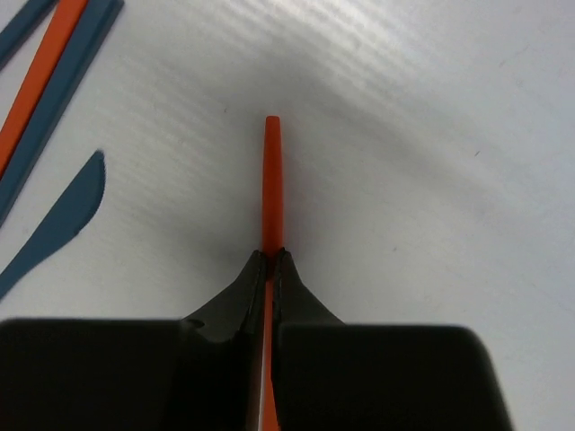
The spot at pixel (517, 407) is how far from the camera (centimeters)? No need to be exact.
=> 19 cm
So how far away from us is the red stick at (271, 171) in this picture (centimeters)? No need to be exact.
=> 13 cm
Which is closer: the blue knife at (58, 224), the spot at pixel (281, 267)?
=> the spot at pixel (281, 267)
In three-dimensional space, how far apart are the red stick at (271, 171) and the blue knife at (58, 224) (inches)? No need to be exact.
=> 4 in
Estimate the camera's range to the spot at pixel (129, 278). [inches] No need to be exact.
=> 6 in
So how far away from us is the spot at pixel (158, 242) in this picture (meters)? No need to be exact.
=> 0.15 m
